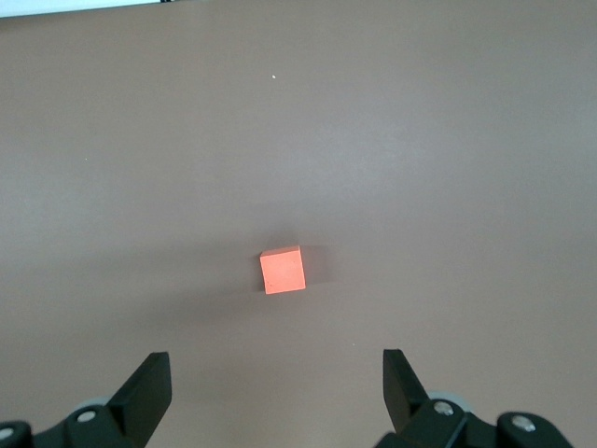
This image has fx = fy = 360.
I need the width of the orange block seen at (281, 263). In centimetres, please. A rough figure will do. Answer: 6 cm.
